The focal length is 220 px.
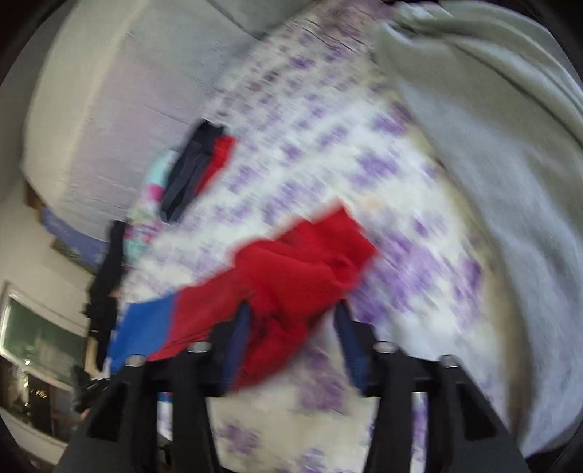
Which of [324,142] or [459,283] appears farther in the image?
[324,142]

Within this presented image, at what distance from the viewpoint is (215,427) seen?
0.526ft

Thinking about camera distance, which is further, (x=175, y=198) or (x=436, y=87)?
(x=175, y=198)

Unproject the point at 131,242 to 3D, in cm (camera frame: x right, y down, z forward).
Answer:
(-60.2, -1.8, 68.4)

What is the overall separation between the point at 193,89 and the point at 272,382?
90.8 cm

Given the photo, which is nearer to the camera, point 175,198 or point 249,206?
point 249,206

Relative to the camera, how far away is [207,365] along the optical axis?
0.225 feet

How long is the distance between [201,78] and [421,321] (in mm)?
903

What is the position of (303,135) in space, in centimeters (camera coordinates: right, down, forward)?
(1.6, -16.4, 29.8)

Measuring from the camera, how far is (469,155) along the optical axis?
0.10 m

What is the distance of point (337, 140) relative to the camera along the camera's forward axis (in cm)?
23.3

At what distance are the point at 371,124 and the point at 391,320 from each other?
0.20 metres

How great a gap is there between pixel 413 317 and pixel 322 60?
61.9 cm

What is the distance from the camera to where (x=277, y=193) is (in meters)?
0.27

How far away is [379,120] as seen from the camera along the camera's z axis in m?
0.20

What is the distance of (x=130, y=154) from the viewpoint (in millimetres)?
773

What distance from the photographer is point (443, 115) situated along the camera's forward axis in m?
0.13

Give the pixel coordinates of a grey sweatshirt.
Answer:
[491, 163]
